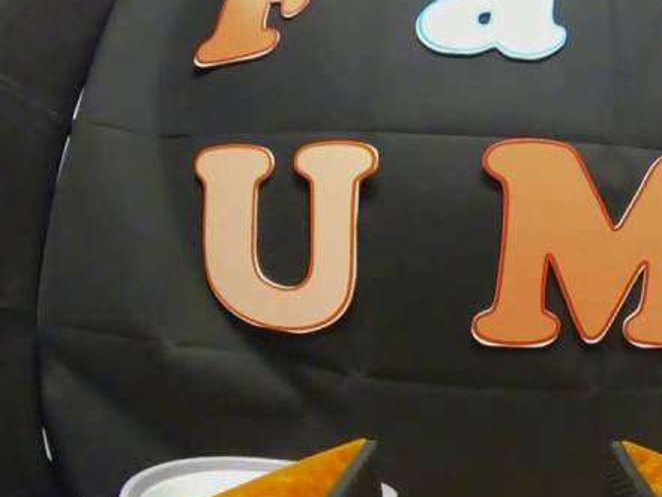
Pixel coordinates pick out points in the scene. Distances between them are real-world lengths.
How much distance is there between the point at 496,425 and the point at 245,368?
40.0cm

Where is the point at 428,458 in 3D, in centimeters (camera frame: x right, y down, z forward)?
(12.6, 36.8, 66.6)

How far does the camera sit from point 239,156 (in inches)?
29.87

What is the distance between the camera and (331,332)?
0.70 meters

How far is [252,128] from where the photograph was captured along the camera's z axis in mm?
758

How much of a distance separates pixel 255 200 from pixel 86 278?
1.297 ft

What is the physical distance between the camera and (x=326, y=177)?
699 millimetres

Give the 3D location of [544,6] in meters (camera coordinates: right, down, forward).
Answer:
(0.309, -0.441, 0.617)

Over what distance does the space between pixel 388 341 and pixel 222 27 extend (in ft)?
2.24

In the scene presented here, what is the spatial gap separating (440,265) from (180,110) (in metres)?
0.55

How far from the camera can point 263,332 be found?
0.75 m

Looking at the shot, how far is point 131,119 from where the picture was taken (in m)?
0.83

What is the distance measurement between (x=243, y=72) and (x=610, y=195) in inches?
24.90

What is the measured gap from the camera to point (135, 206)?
2.670 ft

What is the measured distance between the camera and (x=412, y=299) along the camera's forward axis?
0.66 metres

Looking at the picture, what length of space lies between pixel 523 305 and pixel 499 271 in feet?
0.21

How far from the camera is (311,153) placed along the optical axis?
70.9 cm

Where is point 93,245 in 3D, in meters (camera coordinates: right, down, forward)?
(-0.456, 0.000, 0.830)
